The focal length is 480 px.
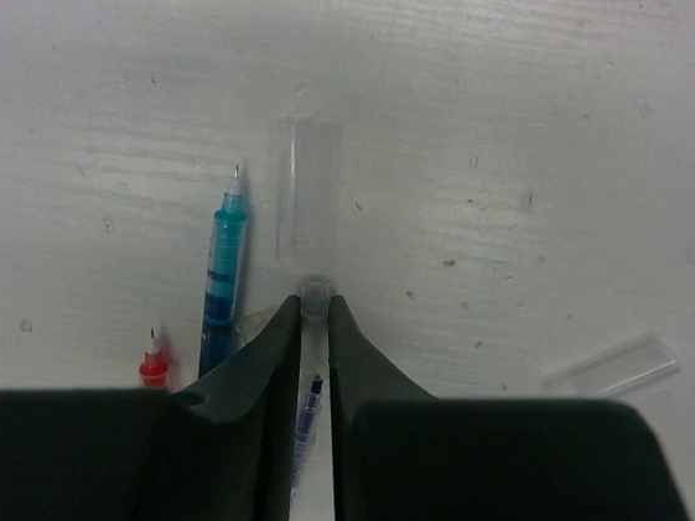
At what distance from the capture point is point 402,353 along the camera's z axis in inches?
6.29

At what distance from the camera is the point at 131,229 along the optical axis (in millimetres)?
140

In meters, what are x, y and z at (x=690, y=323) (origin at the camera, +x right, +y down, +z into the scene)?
(0.112, 0.021, 0.159)

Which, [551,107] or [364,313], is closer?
[551,107]

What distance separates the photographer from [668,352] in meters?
0.163

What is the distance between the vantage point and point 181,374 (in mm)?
160

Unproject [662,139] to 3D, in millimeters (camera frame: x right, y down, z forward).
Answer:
(88, -34, 135)

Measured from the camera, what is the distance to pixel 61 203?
0.137 m

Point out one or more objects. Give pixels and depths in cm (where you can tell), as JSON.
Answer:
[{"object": "small clear pen cap", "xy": [315, 291]}, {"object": "clear tube", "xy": [307, 192]}, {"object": "teal pen", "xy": [224, 286], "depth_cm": 14.2}, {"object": "blue pen", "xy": [306, 415]}, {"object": "loose clear cap", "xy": [613, 365]}, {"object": "red pen", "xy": [154, 368], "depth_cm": 15.5}]

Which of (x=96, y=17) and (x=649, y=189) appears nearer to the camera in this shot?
(x=96, y=17)

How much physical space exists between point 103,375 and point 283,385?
3.51 inches

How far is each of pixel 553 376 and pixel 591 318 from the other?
24mm

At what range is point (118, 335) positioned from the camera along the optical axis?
6.08 inches

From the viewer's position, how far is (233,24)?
0.120 metres

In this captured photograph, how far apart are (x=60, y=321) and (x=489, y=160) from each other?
0.141 m

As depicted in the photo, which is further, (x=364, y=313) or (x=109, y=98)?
(x=364, y=313)

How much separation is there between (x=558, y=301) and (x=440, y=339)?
39 mm

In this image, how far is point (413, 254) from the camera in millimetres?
146
